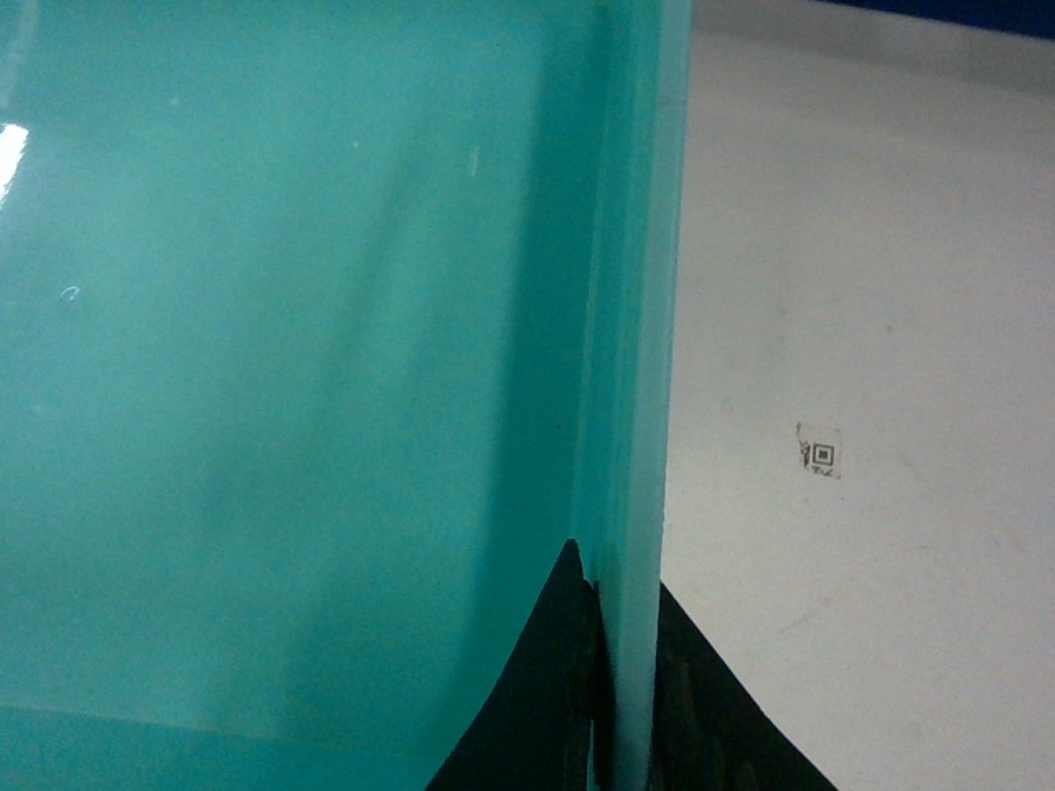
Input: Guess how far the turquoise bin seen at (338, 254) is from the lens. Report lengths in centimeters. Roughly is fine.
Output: 19 cm or so.
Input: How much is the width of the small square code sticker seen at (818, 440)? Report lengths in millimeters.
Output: It's about 16 mm across.
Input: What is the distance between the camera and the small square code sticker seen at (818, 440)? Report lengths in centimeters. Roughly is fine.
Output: Its depth is about 26 cm.
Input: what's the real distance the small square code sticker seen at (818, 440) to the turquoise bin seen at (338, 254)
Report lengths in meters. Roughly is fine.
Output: Roughly 0.19 m in a straight line.
